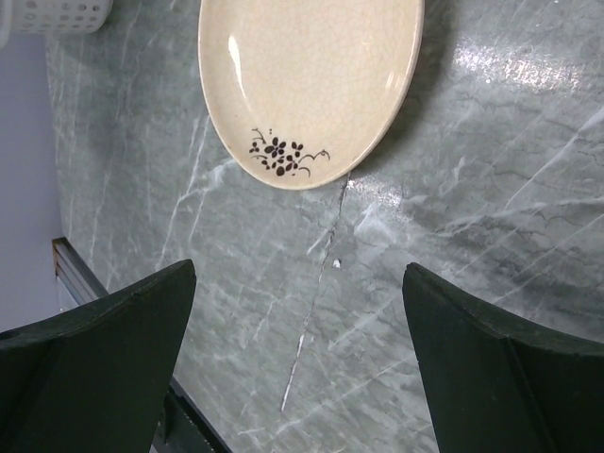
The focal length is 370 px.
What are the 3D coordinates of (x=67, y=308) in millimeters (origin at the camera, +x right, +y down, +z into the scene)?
(-436, 151, 663)

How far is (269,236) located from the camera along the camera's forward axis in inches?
10.04

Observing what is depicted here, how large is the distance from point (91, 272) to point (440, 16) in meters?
0.575

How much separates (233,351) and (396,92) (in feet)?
0.826

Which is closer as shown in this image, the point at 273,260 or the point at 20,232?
the point at 273,260

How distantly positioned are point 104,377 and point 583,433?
9.4 centimetres

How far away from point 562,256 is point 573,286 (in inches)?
0.48

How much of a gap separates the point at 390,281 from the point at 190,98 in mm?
206

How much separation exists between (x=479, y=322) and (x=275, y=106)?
175 mm

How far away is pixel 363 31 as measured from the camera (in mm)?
174

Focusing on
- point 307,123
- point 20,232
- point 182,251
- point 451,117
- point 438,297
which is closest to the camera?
point 438,297

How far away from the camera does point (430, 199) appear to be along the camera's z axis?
17.3 centimetres

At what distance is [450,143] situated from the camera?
16.2 cm

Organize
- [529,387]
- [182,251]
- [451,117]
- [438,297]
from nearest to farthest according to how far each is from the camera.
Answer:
[529,387] < [438,297] < [451,117] < [182,251]

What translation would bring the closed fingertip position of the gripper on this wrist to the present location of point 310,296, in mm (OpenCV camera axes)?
(6, 28, 91)

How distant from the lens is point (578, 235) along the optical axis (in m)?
0.137

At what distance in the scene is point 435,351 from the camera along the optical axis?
0.354ft

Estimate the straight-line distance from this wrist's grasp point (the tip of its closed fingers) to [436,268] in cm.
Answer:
7.2

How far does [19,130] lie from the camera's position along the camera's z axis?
1.698ft

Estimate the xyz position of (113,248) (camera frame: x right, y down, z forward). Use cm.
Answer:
(-24.5, 3.0, 46.1)

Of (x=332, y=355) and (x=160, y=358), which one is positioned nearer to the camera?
(x=160, y=358)

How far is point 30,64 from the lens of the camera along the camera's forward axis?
0.489m

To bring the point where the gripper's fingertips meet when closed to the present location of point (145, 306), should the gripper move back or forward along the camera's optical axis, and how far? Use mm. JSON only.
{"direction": "back", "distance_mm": 42}

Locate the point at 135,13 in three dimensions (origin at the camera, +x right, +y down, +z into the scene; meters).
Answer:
(-0.149, -0.181, 0.314)

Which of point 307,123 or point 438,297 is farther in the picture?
point 307,123

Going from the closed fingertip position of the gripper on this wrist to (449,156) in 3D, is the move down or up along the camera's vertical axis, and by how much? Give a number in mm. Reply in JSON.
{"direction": "up", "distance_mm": 49}

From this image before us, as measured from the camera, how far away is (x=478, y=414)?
8.0 centimetres
